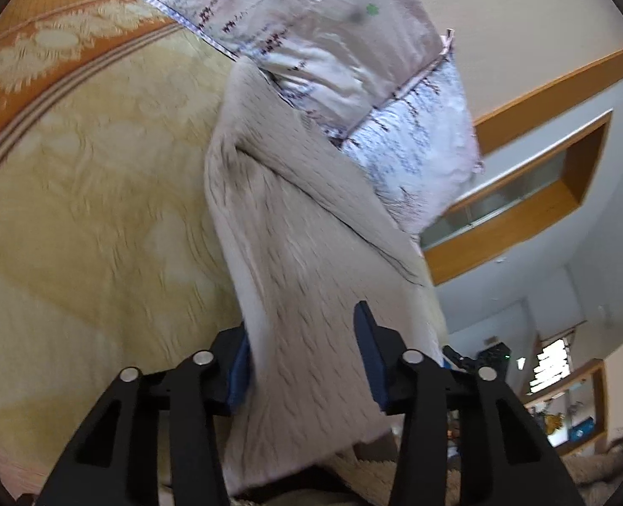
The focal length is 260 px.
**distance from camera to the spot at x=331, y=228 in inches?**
~10.6in

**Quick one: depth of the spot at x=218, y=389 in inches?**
~2.7in

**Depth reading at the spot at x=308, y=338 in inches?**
~6.2in

